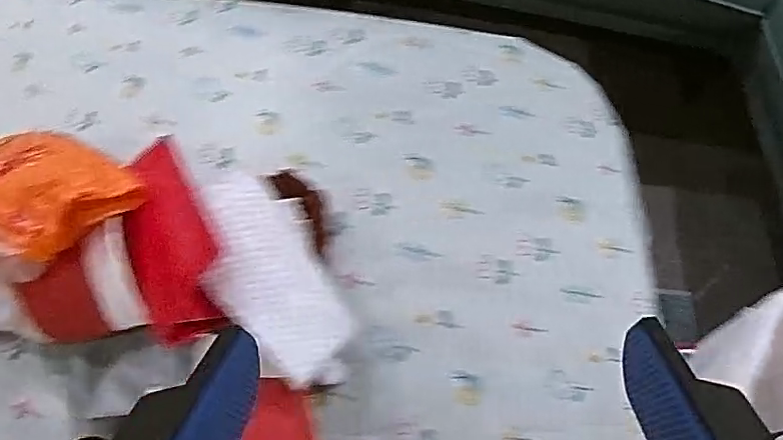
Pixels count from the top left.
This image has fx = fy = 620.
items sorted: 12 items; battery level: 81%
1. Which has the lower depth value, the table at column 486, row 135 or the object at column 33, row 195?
the object at column 33, row 195
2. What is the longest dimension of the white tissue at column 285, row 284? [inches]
4.0 inches
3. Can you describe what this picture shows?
A blurry view past two dark blue gripper fingers shows a pile of orange, red and white items on a pale surface with small colourful motifs.
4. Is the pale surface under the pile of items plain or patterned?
Patterned
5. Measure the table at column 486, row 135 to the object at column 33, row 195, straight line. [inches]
10.8 inches
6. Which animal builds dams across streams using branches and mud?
Beavers build dams across streams using branches and mud.
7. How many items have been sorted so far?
12 items have been sorted so far.
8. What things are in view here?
There is a crinkled orange item, some red and white items, a small brown item, a pale printed surface, a dark floor and two gripper fingers.
